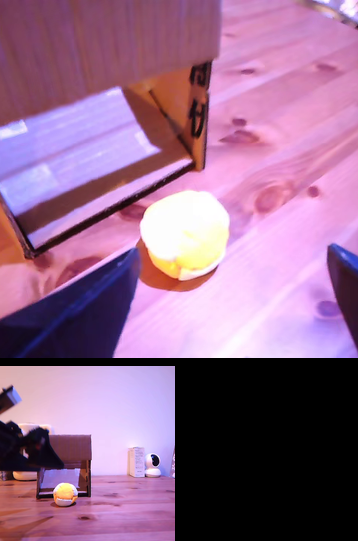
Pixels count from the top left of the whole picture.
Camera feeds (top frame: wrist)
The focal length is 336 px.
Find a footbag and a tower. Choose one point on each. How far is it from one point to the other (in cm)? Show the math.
Footbag: at (184, 231), depth ≈ 20.3 cm
Tower: at (91, 82), depth ≈ 17.4 cm
Offset in the image plane ≈ 9.3 cm
Depth offset = 20.3 - 17.4 = 2.9 cm
Distance = √(offset in the image plane² + depth offset²) = √(9.3² + 2.9²) = 9.7 cm
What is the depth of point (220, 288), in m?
0.221
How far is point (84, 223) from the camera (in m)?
0.245
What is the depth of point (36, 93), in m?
0.158
